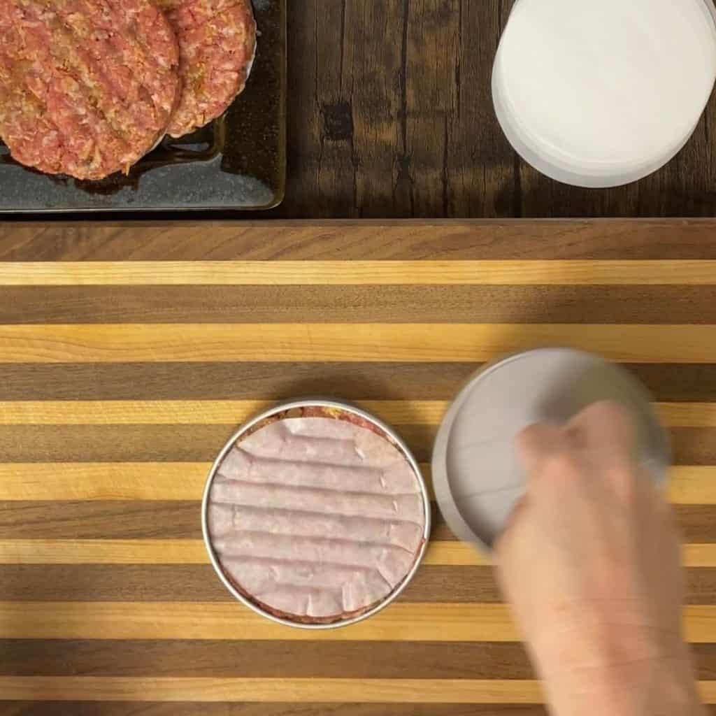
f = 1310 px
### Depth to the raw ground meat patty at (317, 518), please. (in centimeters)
66.9 centimeters.

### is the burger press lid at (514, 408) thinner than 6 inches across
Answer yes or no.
Yes.

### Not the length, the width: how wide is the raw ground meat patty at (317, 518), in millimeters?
110 millimeters.

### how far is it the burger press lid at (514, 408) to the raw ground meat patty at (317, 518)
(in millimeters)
119 millimeters.

